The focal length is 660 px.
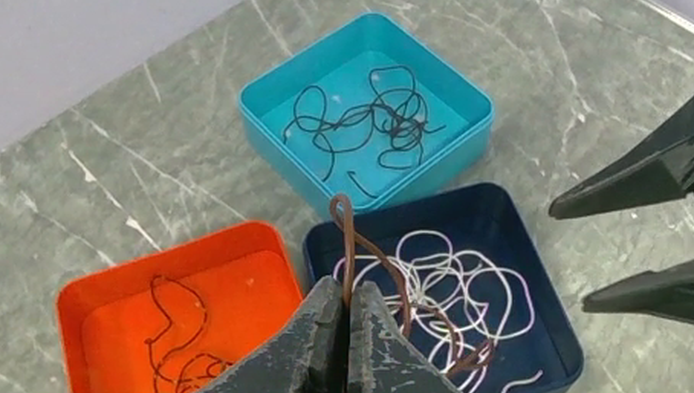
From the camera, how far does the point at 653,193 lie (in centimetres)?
29.4

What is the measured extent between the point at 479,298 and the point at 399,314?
2.77 inches

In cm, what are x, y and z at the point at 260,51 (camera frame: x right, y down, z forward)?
(-9.4, -16.1, 74.3)

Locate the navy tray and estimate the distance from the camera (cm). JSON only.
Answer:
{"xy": [503, 222], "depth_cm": 58.1}

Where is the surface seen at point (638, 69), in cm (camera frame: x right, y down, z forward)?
(32.2, -14.0, 71.4)

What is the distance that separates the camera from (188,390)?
53.7 centimetres

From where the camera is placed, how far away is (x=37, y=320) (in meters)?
0.578

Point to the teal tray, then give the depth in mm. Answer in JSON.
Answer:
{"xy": [311, 61], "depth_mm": 682}

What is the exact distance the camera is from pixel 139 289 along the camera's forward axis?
0.580 metres

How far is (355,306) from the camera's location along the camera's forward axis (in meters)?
0.123

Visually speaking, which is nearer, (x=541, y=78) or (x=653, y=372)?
(x=653, y=372)

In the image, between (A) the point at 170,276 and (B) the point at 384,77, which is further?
(B) the point at 384,77

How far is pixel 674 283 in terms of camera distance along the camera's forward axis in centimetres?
25.6

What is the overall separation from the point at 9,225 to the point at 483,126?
0.453 metres

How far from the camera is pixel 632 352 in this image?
0.542 m

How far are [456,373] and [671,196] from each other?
0.917 feet

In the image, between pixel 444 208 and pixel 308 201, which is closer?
pixel 444 208

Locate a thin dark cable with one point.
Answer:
(346, 231)

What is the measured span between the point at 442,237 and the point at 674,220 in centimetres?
23.1

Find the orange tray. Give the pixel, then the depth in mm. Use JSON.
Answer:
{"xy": [115, 340], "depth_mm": 563}

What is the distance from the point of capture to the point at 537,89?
0.702m
